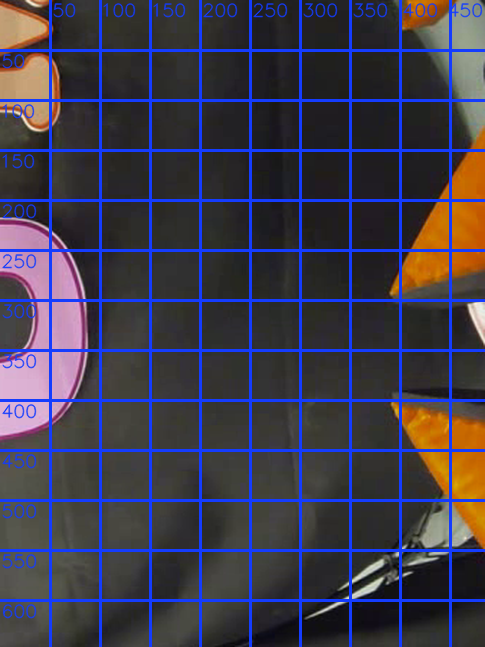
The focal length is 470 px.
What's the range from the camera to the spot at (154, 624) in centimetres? 53.0 cm
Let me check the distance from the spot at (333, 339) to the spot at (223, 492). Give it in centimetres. 26.1 cm
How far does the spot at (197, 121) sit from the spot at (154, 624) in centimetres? 67.0 cm
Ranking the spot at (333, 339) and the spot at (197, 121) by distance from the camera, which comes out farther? the spot at (333, 339)
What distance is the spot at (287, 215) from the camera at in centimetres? 58.9 cm
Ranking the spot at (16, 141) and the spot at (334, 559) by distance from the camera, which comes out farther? the spot at (334, 559)
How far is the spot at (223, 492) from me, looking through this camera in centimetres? 55.9 cm
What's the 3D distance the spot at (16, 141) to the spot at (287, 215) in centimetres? 38.8 cm
